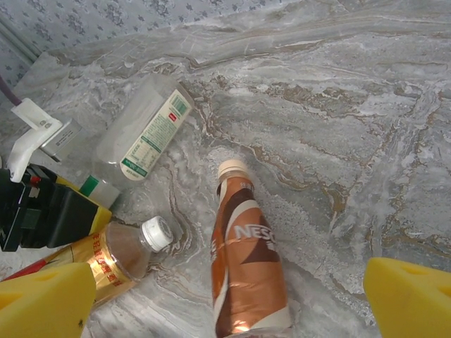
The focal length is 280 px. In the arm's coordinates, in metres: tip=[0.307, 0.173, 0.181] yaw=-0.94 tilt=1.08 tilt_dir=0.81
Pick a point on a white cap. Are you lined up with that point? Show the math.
White cap: at (157, 232)
Where the gripper would land if it went straight down: (284, 313)
Error right in the image: about -0.110 m
Error up in the image: about 0.075 m
Image right, in the arm's axes = (cos(yaw), sin(yaw)) = (cos(-0.94), sin(-0.94)) = (0.590, -0.808)
Image up, in the arm's axes = (-sin(yaw), cos(yaw)) = (0.808, 0.590)
Move = error right * image right + error up * image up = -0.110 * (0.590, -0.808) + 0.075 * (0.808, 0.590) = (-0.004, 0.133) m
Goal = tip + move = (0.307, 0.173) + (-0.004, 0.133) = (0.303, 0.306) m
Distance to move = sqrt((-0.004)^2 + 0.133^2) = 0.133 m
Lined up (within 0.02 m)? 0.133 >= 0.02, so no
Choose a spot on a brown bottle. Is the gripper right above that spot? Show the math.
Brown bottle: at (249, 289)
Where the gripper would land if it went straight down: (284, 313)
Error right in the image: about -0.019 m
Error up in the image: about 0.015 m
Image right, in the arm's axes = (cos(yaw), sin(yaw)) = (cos(-0.94), sin(-0.94)) = (0.590, -0.808)
Image up, in the arm's axes = (-sin(yaw), cos(yaw)) = (0.808, 0.590)
Move = error right * image right + error up * image up = -0.019 * (0.590, -0.808) + 0.015 * (0.808, 0.590) = (0.001, 0.024) m
Goal = tip + move = (0.307, 0.173) + (0.001, 0.024) = (0.308, 0.197) m
Distance to move = sqrt(0.001^2 + 0.024^2) = 0.024 m
Lined up (within 0.02 m)? 0.024 >= 0.02, so no
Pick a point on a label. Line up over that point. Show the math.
Label: at (141, 156)
Where the gripper would land if it went straight down: (284, 313)
Error right in the image: about -0.150 m
Error up in the image: about 0.179 m
Image right, in the arm's axes = (cos(yaw), sin(yaw)) = (cos(-0.94), sin(-0.94)) = (0.590, -0.808)
Image up, in the arm's axes = (-sin(yaw), cos(yaw)) = (0.808, 0.590)
Move = error right * image right + error up * image up = -0.150 * (0.590, -0.808) + 0.179 * (0.808, 0.590) = (0.056, 0.227) m
Goal = tip + move = (0.307, 0.173) + (0.056, 0.227) = (0.363, 0.400) m
Distance to move = sqrt(0.056^2 + 0.227^2) = 0.234 m
Lined up before the move (within 0.02 m)? 0.234 >= 0.02, so no
